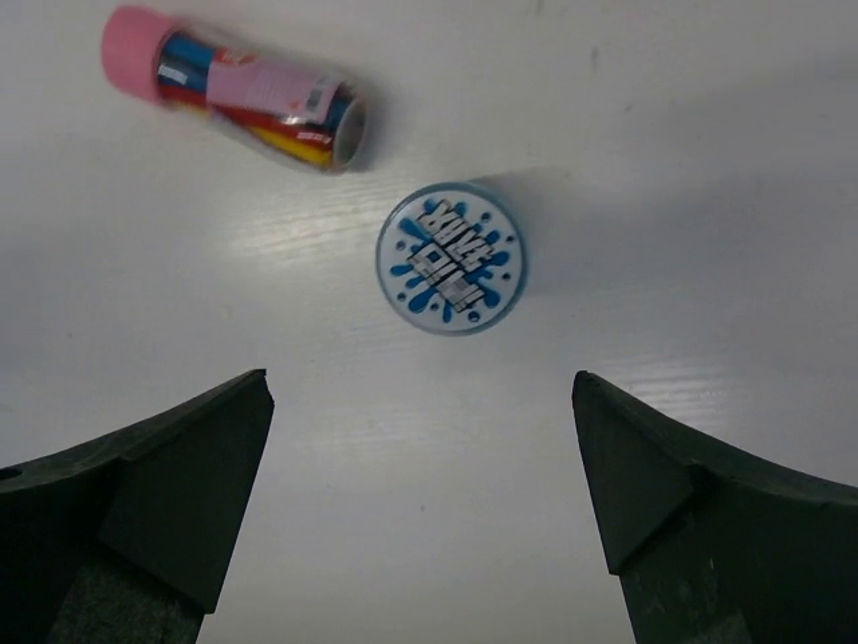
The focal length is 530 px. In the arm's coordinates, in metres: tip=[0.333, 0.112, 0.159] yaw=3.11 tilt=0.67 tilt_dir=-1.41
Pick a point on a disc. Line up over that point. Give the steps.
Disc: pixel (451, 258)
Where the gripper would land: (454, 327)
Offset right in the picture ≈ -0.001 m
Offset up in the picture ≈ 0.029 m
Picture right, in the arm's axes = (cos(yaw), sin(yaw)) = (cos(3.11), sin(3.11)) = (-1.000, 0.032)
Picture up, in the arm's axes = (-sin(yaw), cos(yaw)) = (-0.032, -1.000)
Move = offset right × picture right + offset up × picture up = -0.001 × (-1.000, 0.032) + 0.029 × (-0.032, -1.000) = (0.000, -0.029) m
Goal = tip + move = (0.333, 0.112) + (0.000, -0.029) = (0.333, 0.083) m
Length of the move = √(0.000² + (-0.029)²) = 0.029 m
Lined up before moving (within 0.02 m)? 0.029 ≥ 0.02, so no
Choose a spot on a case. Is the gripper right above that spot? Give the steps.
Case: pixel (235, 87)
Where the gripper would land: (454, 327)
Offset right in the picture ≈ -0.103 m
Offset up in the picture ≈ 0.102 m
Picture right, in the arm's axes = (cos(yaw), sin(yaw)) = (cos(3.11), sin(3.11)) = (-1.000, 0.032)
Picture up, in the arm's axes = (-sin(yaw), cos(yaw)) = (-0.032, -1.000)
Move = offset right × picture right + offset up × picture up = -0.103 × (-1.000, 0.032) + 0.102 × (-0.032, -1.000) = (0.100, -0.105) m
Goal = tip + move = (0.333, 0.112) + (0.100, -0.105) = (0.433, 0.007) m
Length of the move = √(0.100² + (-0.105)²) = 0.145 m
Lined up (within 0.02 m)? 0.145 ≥ 0.02, so no
